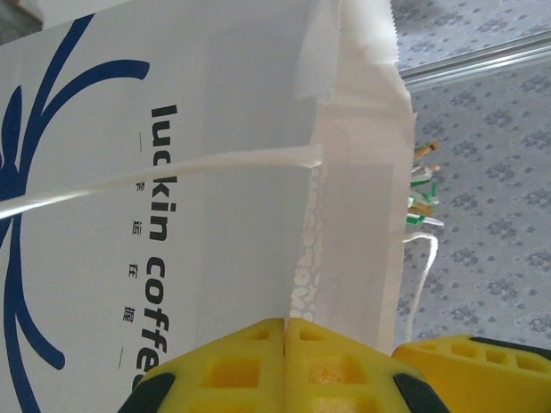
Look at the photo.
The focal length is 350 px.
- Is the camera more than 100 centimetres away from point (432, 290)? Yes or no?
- no
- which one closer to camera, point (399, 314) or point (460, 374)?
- point (460, 374)
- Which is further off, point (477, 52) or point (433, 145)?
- point (477, 52)
